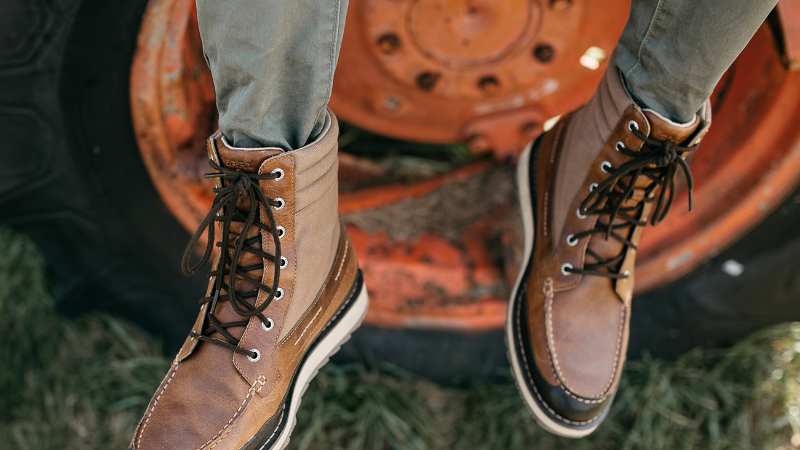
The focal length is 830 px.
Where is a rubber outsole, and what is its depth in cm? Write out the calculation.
Location: (511, 313)
Endpoints: (521, 153), (543, 428)
Size in pixels = √((543 − 521)² + (428 − 153)²) = 276 px
True size ≈ 22.7 cm
Distance from the camera = focal length × true size ÷ size in pixels = 830 × 22.7 ÷ 276 = 68.3 cm
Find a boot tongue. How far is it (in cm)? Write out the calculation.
Location: (255, 236)
Endpoints: (237, 334), (241, 149)
Size in pixels = √((241 − 237)² + (334 − 149)²) = 185 px
True size ≈ 12.4 cm
Distance from the camera = focal length × true size ÷ size in pixels = 830 × 12.4 ÷ 185 = 55.6 cm
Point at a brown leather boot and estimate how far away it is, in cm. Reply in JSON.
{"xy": [249, 330], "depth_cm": 61.3}
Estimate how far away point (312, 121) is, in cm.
55.5
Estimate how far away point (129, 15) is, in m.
0.633
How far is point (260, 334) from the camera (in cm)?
61.2
